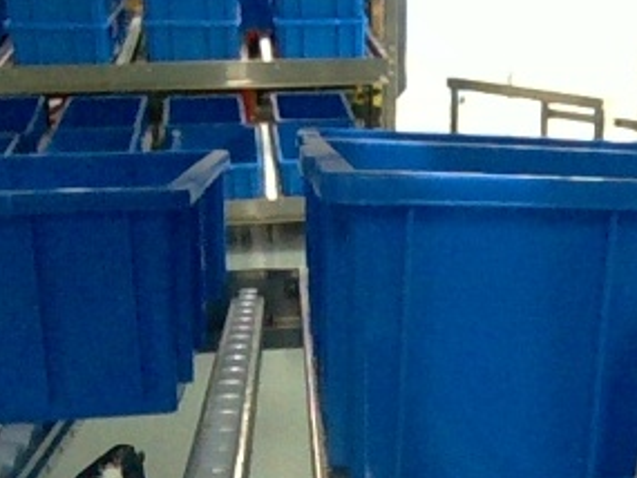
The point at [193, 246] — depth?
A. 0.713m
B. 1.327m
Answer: A
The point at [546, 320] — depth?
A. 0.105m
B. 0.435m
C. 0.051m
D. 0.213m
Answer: B
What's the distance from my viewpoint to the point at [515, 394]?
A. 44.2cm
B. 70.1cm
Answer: A
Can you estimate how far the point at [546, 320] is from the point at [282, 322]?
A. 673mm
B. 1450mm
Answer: A
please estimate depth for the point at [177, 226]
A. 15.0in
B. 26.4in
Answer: B
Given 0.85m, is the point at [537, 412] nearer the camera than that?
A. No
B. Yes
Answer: B
